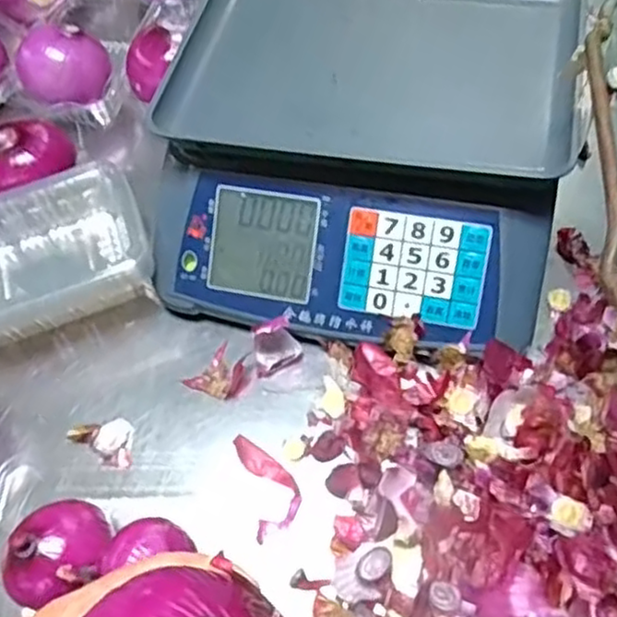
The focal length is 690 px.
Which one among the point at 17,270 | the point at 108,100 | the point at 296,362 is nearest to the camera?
the point at 296,362

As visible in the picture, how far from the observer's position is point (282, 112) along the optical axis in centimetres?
56.7

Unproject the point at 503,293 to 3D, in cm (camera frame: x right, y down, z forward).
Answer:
(14.9, -1.1, 52.2)

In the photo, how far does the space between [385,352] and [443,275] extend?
0.077 meters

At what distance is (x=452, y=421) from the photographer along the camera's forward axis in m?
0.514

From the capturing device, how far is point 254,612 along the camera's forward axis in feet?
0.842

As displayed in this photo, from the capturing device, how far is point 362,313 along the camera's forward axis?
550mm

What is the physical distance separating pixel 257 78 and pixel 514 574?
0.436 metres

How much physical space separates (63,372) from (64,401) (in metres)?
0.029

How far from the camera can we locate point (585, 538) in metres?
0.439

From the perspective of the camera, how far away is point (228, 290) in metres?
0.583

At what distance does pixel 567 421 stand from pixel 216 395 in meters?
0.273

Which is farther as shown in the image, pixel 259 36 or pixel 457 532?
pixel 259 36

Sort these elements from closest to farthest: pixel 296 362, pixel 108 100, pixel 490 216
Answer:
pixel 490 216 → pixel 296 362 → pixel 108 100

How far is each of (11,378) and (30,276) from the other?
105 millimetres

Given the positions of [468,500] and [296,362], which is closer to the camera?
[468,500]

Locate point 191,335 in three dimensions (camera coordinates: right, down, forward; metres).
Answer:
(-0.101, 0.023, 0.602)

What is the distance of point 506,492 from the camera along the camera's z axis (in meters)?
0.472

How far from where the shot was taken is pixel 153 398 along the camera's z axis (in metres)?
0.571

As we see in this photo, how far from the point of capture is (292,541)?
1.620 feet

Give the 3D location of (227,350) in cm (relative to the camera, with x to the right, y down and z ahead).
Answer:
(-6.9, 3.6, 58.8)

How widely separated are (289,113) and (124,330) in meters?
0.237
